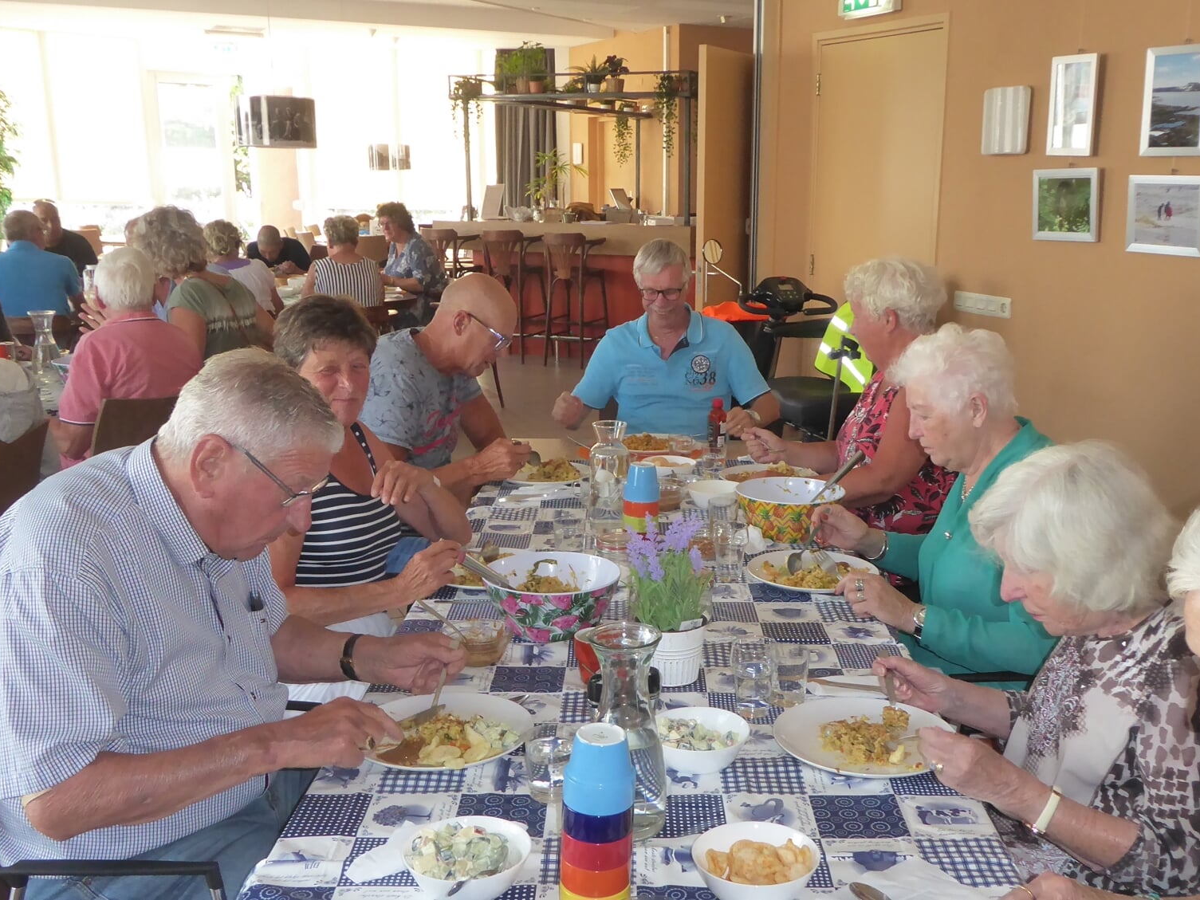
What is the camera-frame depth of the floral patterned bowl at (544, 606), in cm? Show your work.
Edges: (484, 581), (618, 581)
Actual size across the line of sight ≈ 24.7 cm
Apparent size = 618 - 484 = 134 px
Focal length ≈ 1050 px
Depth = focal length × actual size / apparent size = 1050 × 24.7 / 134 = 193.5 cm
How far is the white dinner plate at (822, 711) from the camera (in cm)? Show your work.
Edges: (773, 729), (923, 757)
Actual size across the line of sight ≈ 24.0 cm
Apparent size = √((923 - 773)² + (757 - 729)²) = 153 px
Depth = focal length × actual size / apparent size = 1050 × 24.0 / 153 = 164.7 cm
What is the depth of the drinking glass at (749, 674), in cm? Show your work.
Edges: (748, 639), (756, 719)
Actual size across the line of sight ≈ 13.0 cm
Apparent size = √((756 - 748)² + (719 - 639)²) = 80 px
Depth = focal length × actual size / apparent size = 1050 × 13.0 / 80 = 170.6 cm
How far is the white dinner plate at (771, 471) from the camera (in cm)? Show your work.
Edges: (723, 477), (814, 471)
Actual size across the line of sight ≈ 28.3 cm
Apparent size = √((814 - 723)² + (477 - 471)²) = 91 px
Depth = focal length × actual size / apparent size = 1050 × 28.3 / 91 = 326.5 cm
